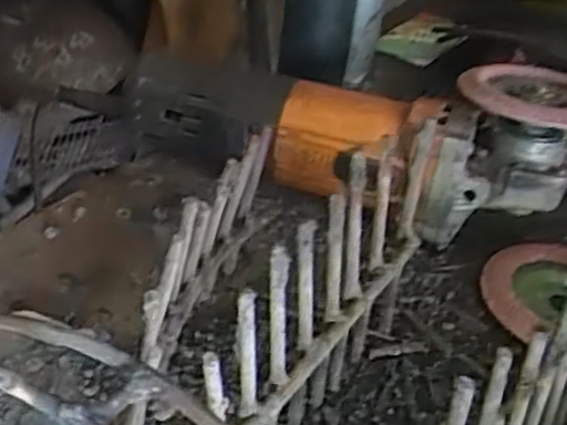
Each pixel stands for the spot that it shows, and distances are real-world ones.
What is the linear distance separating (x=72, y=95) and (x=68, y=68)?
0.050m

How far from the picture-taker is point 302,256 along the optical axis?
310mm

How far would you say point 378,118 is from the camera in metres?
0.462

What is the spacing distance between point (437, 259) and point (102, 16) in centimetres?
113.6

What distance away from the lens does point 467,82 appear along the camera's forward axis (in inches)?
17.53

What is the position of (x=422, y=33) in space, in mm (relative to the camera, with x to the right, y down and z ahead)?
(127, -163, 741)

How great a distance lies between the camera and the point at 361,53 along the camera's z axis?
0.647 m

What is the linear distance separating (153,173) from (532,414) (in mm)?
284

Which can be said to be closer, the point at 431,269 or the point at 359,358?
the point at 359,358

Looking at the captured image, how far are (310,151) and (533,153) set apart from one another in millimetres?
125

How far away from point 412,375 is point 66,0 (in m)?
1.272

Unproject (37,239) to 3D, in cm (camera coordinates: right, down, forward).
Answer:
(-13.6, 1.5, 44.6)

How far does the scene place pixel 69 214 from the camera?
1.516 feet

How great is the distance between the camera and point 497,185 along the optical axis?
445 millimetres

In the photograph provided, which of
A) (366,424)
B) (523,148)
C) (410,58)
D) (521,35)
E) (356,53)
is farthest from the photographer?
(410,58)

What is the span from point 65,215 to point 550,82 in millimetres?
286

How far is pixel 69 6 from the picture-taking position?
1.465m

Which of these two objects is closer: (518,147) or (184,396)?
(184,396)

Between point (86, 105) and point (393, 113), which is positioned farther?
point (86, 105)

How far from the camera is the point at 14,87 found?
1429mm

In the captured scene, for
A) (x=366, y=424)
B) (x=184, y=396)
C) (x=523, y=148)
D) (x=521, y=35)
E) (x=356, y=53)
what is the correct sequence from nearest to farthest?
(x=184, y=396) < (x=366, y=424) < (x=523, y=148) < (x=521, y=35) < (x=356, y=53)

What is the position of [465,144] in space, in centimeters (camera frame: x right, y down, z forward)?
(10.0, -3.7, 44.5)

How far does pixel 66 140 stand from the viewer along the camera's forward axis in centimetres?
134.1
